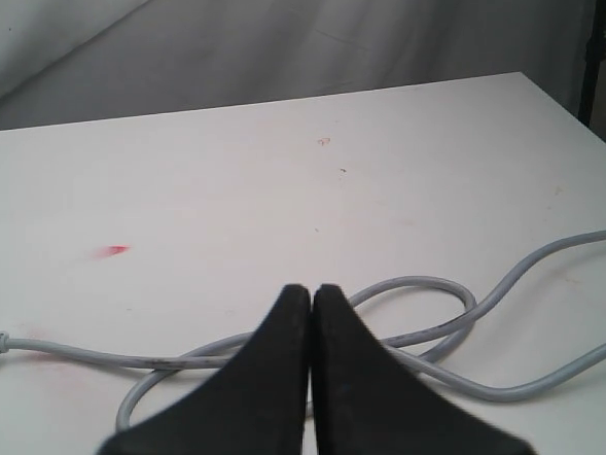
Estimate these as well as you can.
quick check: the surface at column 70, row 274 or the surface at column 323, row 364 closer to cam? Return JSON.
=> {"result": "surface at column 323, row 364"}
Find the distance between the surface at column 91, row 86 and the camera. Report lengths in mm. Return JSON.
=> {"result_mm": 908}
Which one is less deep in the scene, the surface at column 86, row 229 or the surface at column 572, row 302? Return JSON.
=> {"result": "surface at column 572, row 302"}
